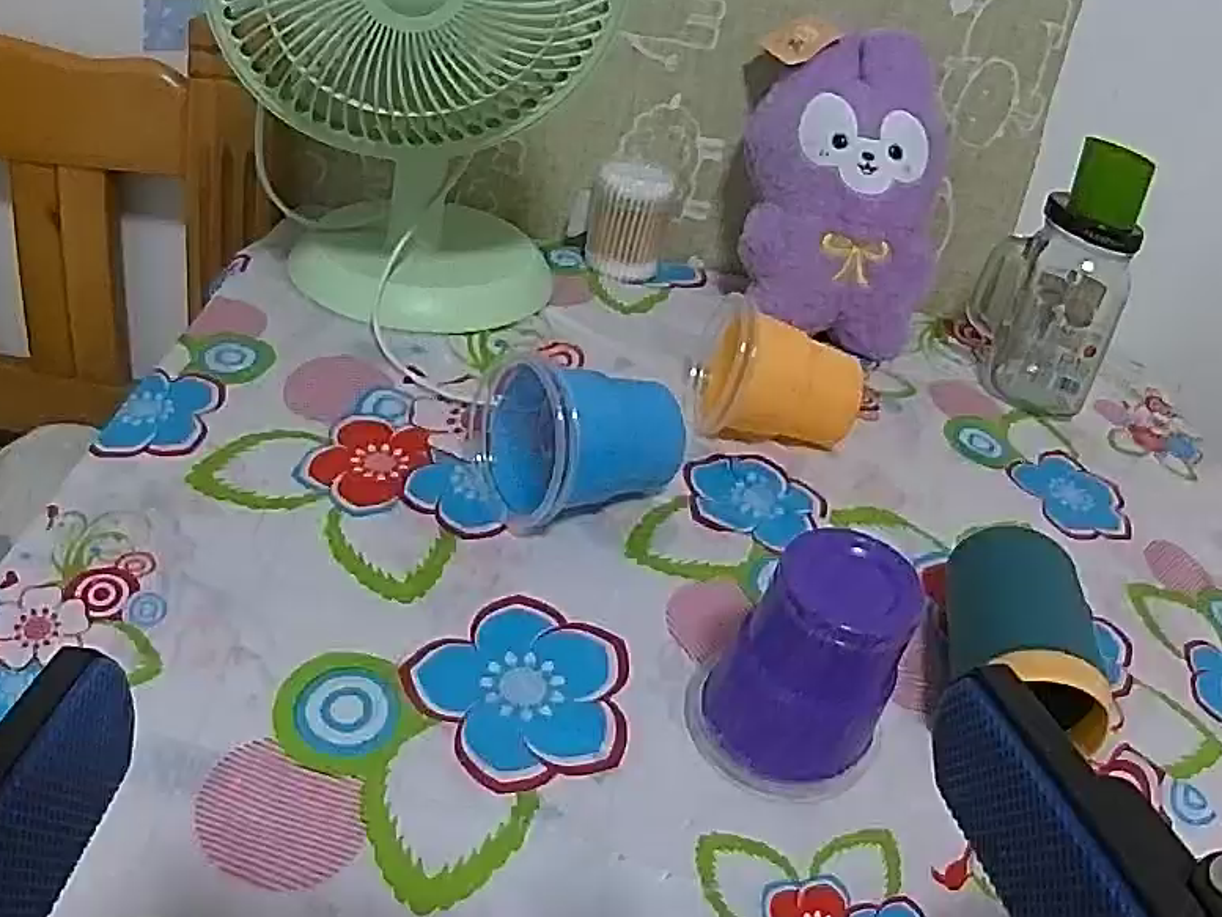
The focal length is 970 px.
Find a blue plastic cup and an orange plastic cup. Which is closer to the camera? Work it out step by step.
Blue plastic cup: at (582, 444), depth ≈ 40.7 cm
Orange plastic cup: at (779, 376), depth ≈ 48.9 cm
Depths: 40.7 < 48.9
Closer: blue plastic cup
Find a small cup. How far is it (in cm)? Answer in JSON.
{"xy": [813, 664], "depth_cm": 29.7}
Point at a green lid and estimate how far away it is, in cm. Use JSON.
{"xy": [1114, 186], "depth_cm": 52.8}
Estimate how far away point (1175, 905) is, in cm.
6.1
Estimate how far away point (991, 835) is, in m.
0.092
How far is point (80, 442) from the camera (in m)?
0.701
